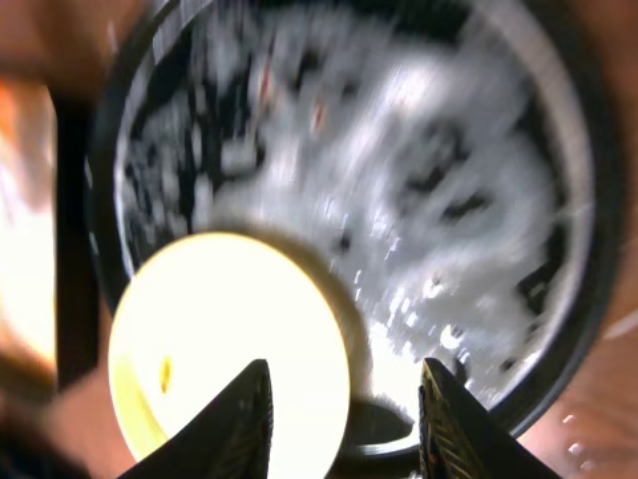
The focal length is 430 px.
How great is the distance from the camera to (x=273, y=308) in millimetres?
296

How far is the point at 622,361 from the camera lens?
21.4 cm

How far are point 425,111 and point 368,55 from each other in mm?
48

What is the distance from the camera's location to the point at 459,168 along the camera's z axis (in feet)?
0.77

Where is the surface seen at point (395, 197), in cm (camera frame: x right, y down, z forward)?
(4.6, -2.5, 25.4)

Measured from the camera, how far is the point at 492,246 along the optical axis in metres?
0.23

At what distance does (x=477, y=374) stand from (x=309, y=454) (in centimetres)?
12.2

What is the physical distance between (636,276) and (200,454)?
0.746 ft

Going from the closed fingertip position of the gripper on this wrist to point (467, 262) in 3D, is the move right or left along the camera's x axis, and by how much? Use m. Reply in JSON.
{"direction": "right", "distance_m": 0.079}

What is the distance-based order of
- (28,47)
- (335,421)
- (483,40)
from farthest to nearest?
(28,47)
(335,421)
(483,40)

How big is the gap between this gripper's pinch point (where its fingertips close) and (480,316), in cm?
17.0

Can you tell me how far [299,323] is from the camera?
286mm

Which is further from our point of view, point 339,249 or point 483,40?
point 339,249

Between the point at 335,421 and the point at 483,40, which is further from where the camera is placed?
the point at 335,421

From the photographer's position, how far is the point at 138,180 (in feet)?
1.12

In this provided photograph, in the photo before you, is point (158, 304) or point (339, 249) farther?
point (158, 304)

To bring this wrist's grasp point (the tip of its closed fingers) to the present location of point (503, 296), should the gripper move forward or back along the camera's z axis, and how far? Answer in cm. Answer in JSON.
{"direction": "forward", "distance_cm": 13.9}

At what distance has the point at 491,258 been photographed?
0.23 m

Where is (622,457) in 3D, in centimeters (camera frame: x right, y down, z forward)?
(16.1, 11.6, 22.0)

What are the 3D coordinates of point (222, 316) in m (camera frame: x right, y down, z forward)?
(-0.069, 0.055, 0.313)

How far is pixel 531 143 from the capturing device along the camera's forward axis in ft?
0.72

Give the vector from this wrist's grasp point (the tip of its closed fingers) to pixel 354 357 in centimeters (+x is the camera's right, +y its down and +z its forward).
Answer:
(1.9, 4.2, 18.5)

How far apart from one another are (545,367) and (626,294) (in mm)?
56

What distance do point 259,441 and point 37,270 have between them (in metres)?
0.37

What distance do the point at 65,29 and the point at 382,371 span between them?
368mm

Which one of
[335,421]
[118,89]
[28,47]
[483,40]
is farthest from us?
[28,47]

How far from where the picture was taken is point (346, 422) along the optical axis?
0.857 feet
